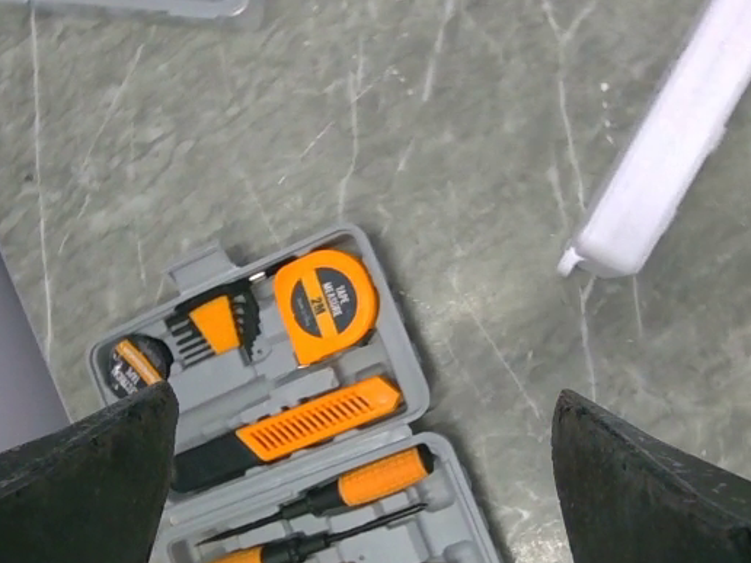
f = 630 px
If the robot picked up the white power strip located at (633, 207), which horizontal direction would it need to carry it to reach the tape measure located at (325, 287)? left
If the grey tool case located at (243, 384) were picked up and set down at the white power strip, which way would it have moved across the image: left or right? right
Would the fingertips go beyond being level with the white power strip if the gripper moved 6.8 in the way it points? yes
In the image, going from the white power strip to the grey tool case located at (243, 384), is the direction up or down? down
